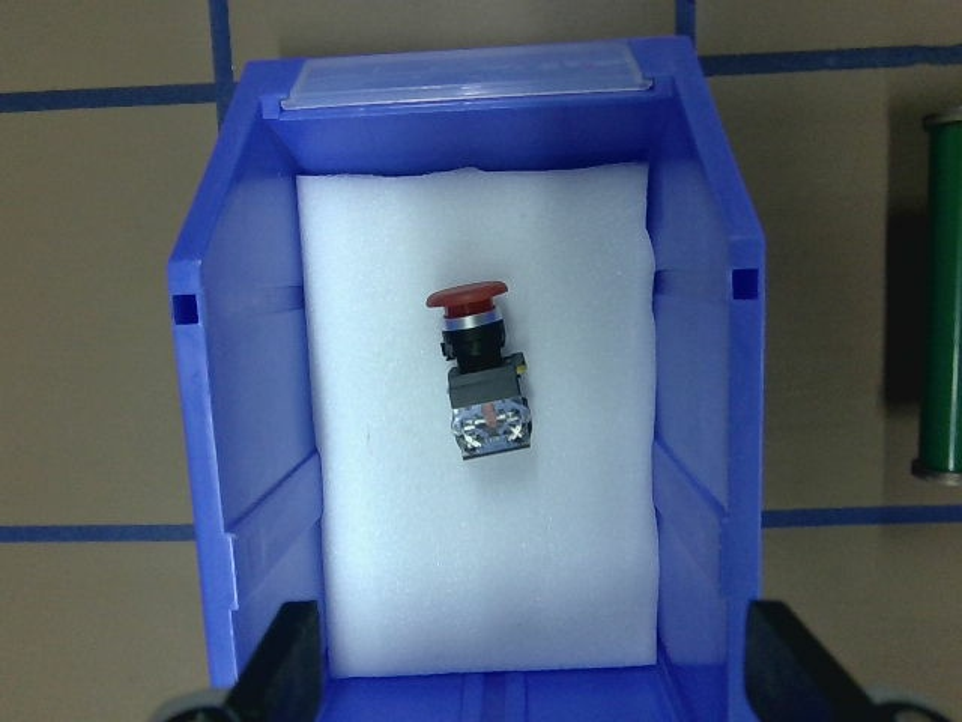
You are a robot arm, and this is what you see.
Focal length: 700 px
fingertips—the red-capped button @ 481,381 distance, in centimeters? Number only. 16.5
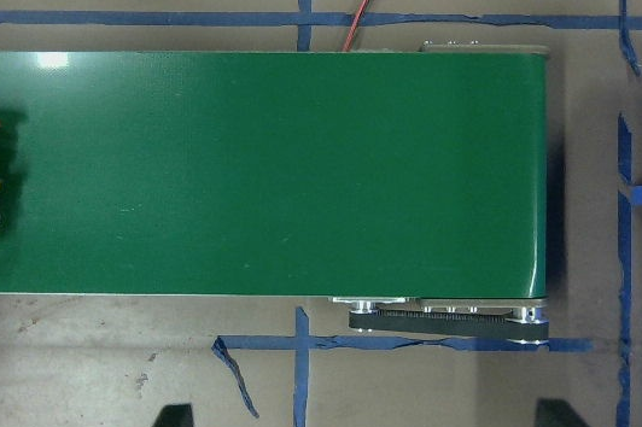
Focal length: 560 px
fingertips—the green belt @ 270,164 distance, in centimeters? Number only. 20.9
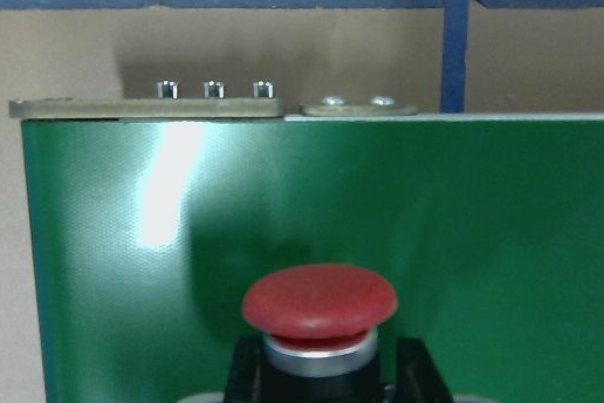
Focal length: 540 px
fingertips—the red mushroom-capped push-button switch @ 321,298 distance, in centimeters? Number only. 3.4
